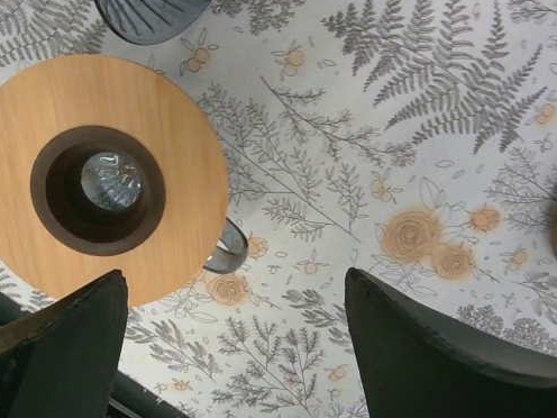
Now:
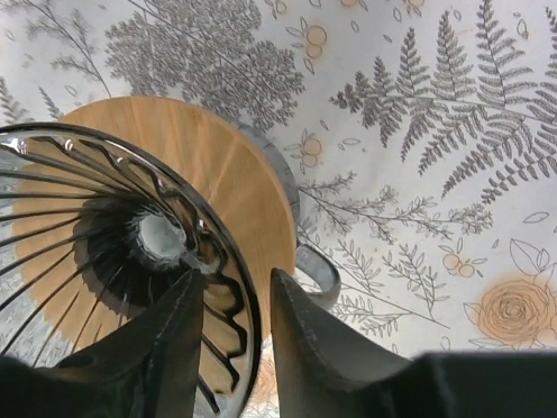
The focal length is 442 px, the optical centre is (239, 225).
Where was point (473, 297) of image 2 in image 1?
[384, 219]
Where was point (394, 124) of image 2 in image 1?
[366, 58]
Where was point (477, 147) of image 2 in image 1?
[421, 96]
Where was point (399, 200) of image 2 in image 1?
[352, 124]
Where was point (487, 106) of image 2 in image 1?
[437, 64]
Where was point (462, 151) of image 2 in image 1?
[409, 95]
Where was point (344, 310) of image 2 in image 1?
[282, 212]
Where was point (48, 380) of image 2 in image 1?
on the gripper
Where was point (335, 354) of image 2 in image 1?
on the gripper
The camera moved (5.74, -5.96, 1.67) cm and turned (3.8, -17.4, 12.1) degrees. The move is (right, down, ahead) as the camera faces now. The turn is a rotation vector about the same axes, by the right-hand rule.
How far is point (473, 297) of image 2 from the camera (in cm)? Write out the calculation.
Same point in image 1: (384, 219)
Lens distortion: small
With the camera's turn undone = (384, 219) rotated by (-3.8, 17.4, -12.1) degrees = (551, 199)
Disparity in y = 199 - 297 = -98 px
Pixels from centre = 199 - 225 = -26 px
Depth = (focal length × move down - pixels from centre × move ahead) / disparity = (442 × (-5.96) - (-26) × 1.67) / (-98) = (-2634.32 - (-43.42)) / (-98) = -2590.9 / (-98) = 26.4 cm
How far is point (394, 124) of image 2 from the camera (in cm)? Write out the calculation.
Same point in image 1: (366, 58)
Lens distortion: small
With the camera's turn undone = (366, 58) rotated by (-3.8, 17.4, -12.1) degrees = (482, 31)
Disparity in y = 31 - 124 = -93 px
Pixels from centre = 31 - 225 = -194 px
Depth = (focal length × move down - pixels from centre × move ahead) / disparity = (442 × (-5.96) - (-194) × 1.67) / (-93) = (-2634.32 - (-323.98)) / (-93) = -2310.34 / (-93) = 24.8 cm
